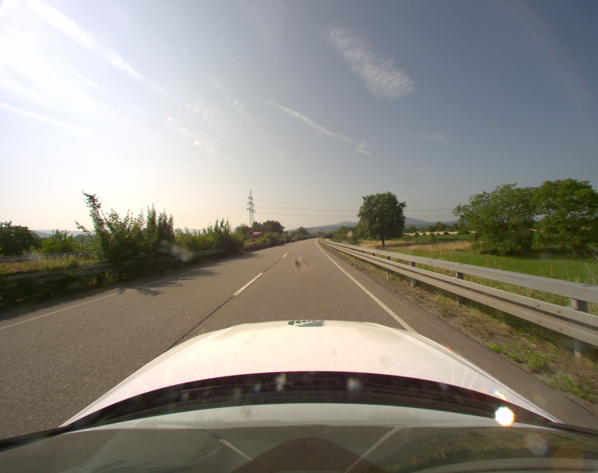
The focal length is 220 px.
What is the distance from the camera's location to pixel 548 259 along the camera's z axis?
32.7m

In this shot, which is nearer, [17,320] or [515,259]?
[17,320]

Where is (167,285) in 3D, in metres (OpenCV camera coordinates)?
(-4.73, 1.72, 7.79)

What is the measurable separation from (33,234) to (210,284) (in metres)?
63.1

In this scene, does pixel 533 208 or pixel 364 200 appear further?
pixel 364 200

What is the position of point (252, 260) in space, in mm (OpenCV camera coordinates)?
(-3580, 1802, 15904)

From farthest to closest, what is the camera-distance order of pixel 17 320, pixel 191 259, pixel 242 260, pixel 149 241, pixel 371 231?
pixel 371 231 > pixel 242 260 > pixel 191 259 > pixel 149 241 > pixel 17 320

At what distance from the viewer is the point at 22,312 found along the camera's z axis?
512cm

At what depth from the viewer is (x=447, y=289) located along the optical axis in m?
4.48

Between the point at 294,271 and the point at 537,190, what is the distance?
145 ft

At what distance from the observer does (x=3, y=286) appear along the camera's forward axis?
205 inches

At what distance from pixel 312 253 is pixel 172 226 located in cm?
1349

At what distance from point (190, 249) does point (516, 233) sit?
153 ft

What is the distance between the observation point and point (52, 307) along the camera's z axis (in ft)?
18.0

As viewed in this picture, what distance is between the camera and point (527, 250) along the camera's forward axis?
42.6 m

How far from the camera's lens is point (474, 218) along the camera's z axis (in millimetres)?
38287

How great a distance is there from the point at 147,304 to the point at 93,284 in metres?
4.31

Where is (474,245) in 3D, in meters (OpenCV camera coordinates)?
(32.58, 1.97, 42.56)

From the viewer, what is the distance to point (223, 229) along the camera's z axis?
19888 mm

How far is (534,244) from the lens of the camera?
39613 mm

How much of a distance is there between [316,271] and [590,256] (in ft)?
160

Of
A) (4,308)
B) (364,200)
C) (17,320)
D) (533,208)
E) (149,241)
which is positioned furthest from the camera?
(364,200)

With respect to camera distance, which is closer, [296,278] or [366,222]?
[296,278]
